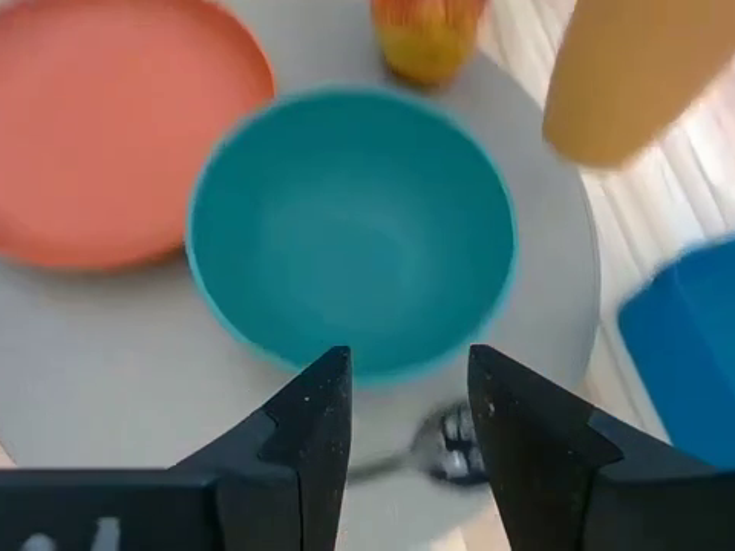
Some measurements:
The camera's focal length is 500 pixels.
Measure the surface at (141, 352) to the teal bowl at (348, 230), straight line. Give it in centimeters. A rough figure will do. 13 cm.
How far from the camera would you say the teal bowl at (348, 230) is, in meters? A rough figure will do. 0.28 m.
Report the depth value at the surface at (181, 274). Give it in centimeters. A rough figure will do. 28 cm.
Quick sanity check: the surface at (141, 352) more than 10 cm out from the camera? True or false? True.
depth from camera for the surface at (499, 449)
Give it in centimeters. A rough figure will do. 9 cm.
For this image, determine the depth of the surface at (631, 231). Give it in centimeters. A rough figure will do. 32 cm.
